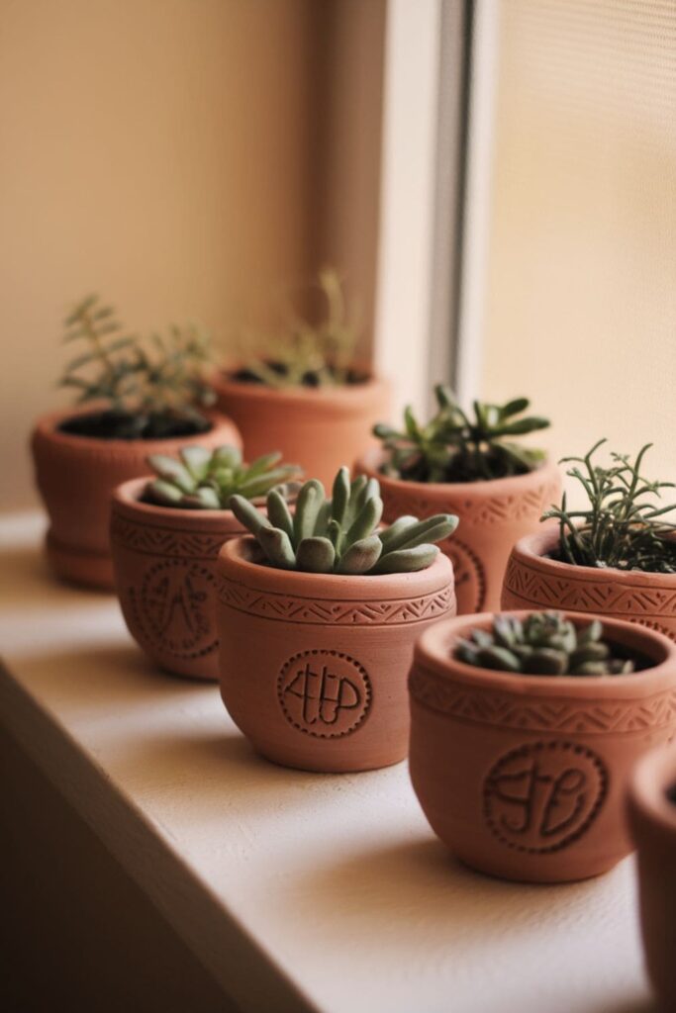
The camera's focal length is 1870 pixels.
Lengthwise, the succulent plant located at (341, 530) comes in at around 3 inches.
The true width of the small terracotta pot located at (322, 658) is 3 inches.
A ruler laid along the rolled pot lip located at (332, 582) would read about 3 inches.
Looking at the succulent plant located at (341, 530) and the carved monogram stamp located at (544, 795), what sits nearer the lens is the carved monogram stamp.
